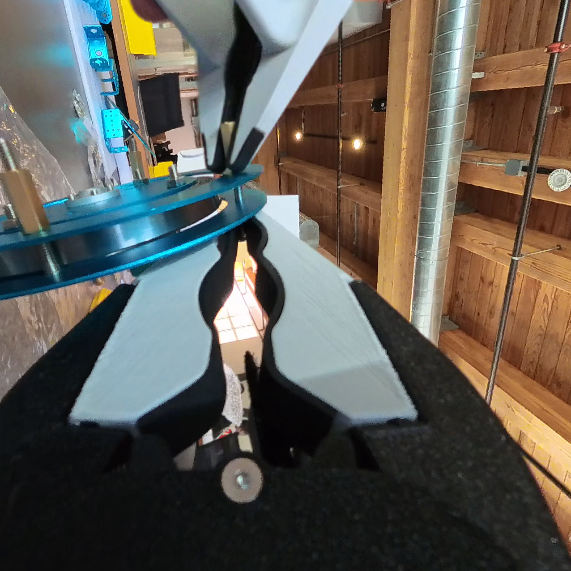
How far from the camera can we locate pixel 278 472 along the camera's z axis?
56mm

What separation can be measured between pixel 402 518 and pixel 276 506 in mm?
17

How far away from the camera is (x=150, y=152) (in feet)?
4.708

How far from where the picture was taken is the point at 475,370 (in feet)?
11.288

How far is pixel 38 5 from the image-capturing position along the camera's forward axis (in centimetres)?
25.6

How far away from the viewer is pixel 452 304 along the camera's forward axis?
13.132ft

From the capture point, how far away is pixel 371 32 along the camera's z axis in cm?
422.7

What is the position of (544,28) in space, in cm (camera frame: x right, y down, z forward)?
(175.7, -178.7, 252.5)

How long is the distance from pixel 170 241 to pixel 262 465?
0.197 feet

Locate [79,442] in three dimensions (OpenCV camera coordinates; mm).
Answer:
(-35, 26, 60)

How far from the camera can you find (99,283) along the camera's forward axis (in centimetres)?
32.0

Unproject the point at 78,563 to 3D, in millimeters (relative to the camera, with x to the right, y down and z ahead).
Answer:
(-26, 33, 45)

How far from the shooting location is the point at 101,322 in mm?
80

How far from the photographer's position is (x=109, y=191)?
118 mm
